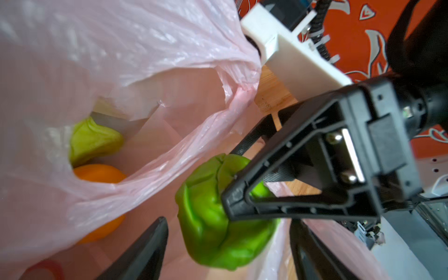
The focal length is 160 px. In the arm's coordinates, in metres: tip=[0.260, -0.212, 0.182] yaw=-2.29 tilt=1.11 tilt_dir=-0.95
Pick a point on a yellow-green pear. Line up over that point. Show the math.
Yellow-green pear: pixel (94, 140)
Where the gripper would land: (222, 226)
Offset right in the image ≈ -0.120 m
Offset up in the image ≈ 0.090 m
Image right, in the arm's axes = (cos(yaw), sin(yaw)) = (cos(-2.29), sin(-2.29)) = (-0.659, -0.752)
Image up, in the arm's axes = (-sin(yaw), cos(yaw)) = (0.752, -0.659)
Move = offset right × image right + offset up × image up = -0.120 × (-0.659, -0.752) + 0.090 × (0.752, -0.659) = (0.147, 0.031) m
New position = tip + move = (0.260, -0.212) + (0.147, 0.031) = (0.407, -0.181) m
Distance to move = √(0.147² + 0.031²) = 0.150 m
Lined up already (within 0.02 m)? 0.150 ≥ 0.02, so no
